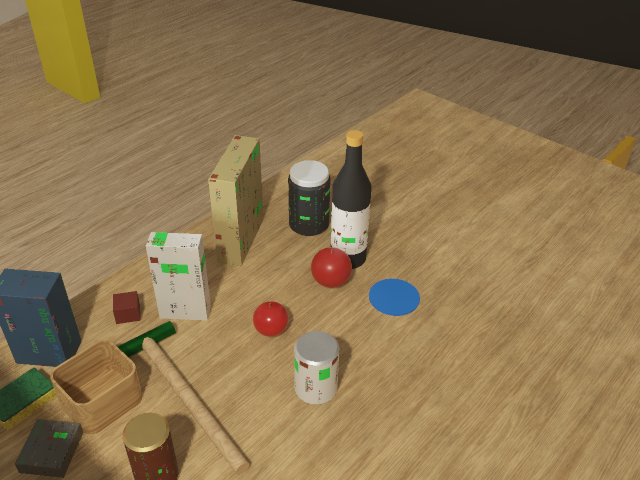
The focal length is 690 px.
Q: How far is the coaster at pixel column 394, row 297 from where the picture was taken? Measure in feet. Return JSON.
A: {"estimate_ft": 4.5}
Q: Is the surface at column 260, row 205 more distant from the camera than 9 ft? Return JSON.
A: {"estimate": false}
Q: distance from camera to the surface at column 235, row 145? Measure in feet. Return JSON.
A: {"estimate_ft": 4.6}
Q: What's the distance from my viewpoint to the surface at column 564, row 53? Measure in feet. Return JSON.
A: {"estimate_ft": 12.3}
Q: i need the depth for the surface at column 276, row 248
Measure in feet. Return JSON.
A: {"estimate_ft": 4.9}
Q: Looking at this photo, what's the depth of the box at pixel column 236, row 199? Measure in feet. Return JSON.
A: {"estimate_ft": 4.3}
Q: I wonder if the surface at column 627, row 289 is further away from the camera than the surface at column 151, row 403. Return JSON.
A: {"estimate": true}
